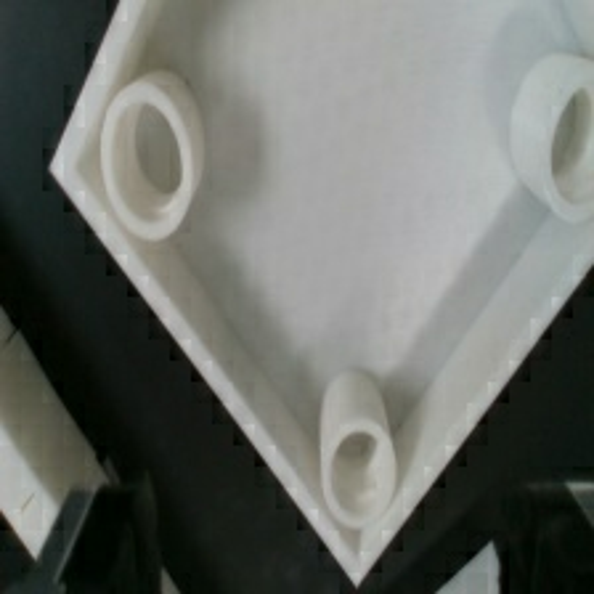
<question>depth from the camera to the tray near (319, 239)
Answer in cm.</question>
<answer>18.6 cm</answer>
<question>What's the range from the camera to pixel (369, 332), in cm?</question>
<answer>19.7 cm</answer>
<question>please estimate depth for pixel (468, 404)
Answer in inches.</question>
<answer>7.1 in</answer>
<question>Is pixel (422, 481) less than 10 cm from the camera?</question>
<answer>No</answer>
